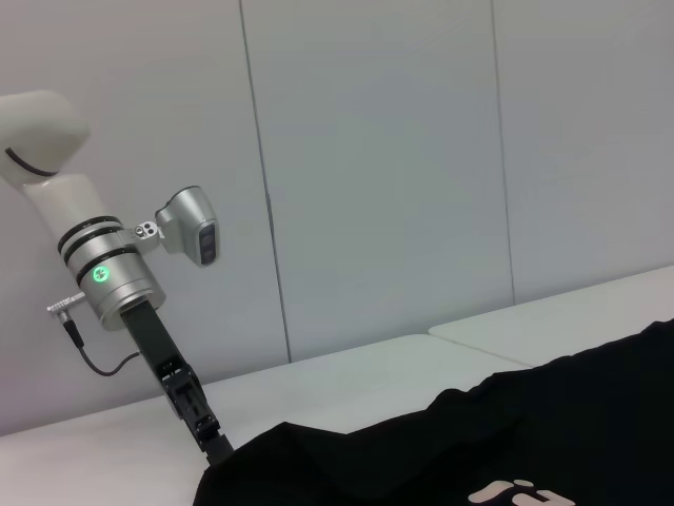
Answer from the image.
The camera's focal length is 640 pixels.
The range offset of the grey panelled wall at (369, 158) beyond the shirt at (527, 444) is 36.1 centimetres.
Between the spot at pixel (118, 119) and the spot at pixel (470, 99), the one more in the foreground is the spot at pixel (118, 119).
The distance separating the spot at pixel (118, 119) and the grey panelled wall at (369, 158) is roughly 32.8 centimetres.
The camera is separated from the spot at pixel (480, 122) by 95.4 centimetres.
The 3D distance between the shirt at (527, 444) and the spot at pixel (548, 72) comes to 66.1 centimetres.
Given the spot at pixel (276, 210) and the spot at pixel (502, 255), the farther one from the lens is the spot at pixel (502, 255).
